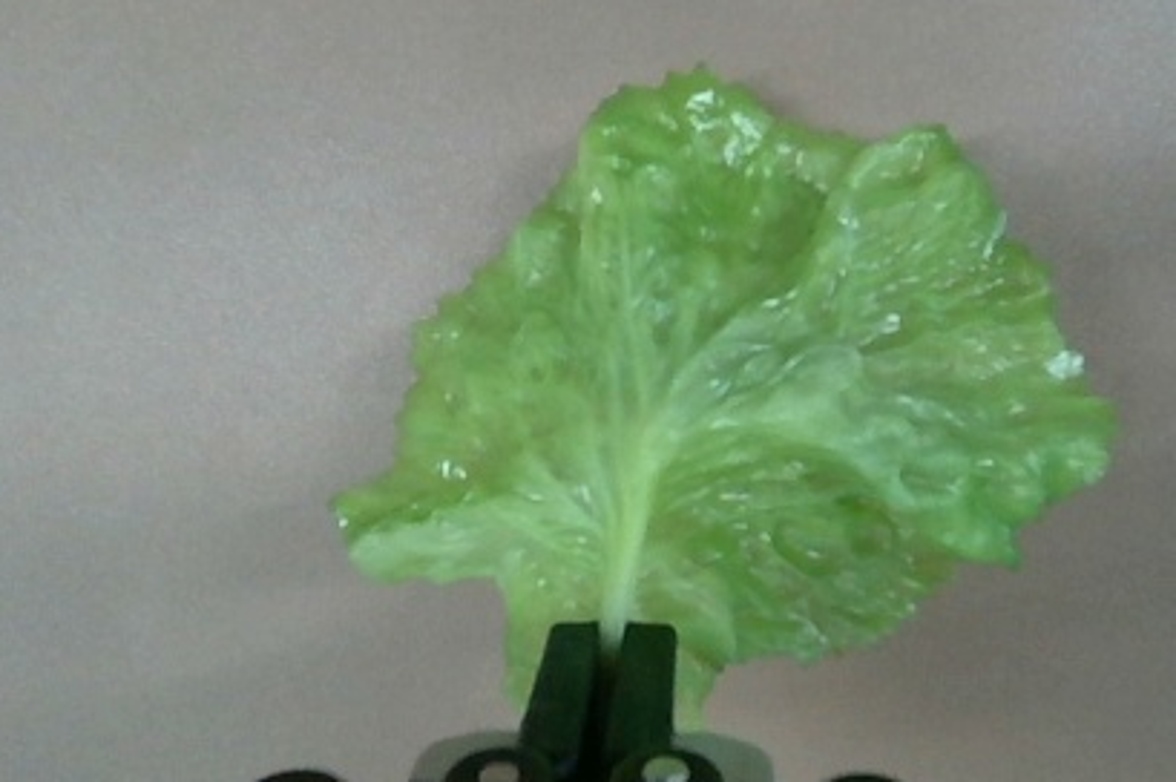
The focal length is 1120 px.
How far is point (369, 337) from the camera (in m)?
0.245
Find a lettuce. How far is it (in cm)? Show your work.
Location: (763, 383)
Edge pixels: (514, 696), (962, 156)
Apparent span = √((962 - 514)² + (696 - 156)²) = 702 px
True span ≈ 11.3 cm
Distance from the camera = focal length × true span / apparent span = 1120 × 11.3 / 702 = 18.0 cm
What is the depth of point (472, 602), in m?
0.247
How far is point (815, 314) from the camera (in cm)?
17.1
